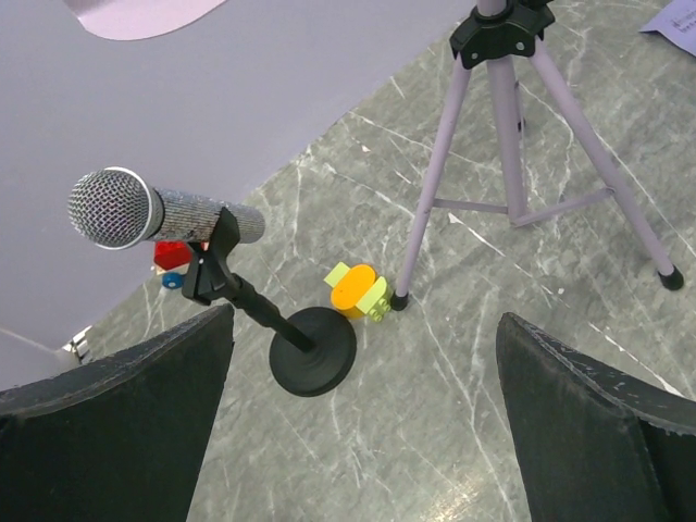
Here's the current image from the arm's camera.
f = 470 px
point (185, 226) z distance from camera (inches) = 14.3
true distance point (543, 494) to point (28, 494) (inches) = 3.8
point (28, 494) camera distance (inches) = 2.6
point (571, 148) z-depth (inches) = 22.8
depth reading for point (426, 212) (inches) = 17.7
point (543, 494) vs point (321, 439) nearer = point (543, 494)
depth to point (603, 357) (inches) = 17.8
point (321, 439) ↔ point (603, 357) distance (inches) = 12.2
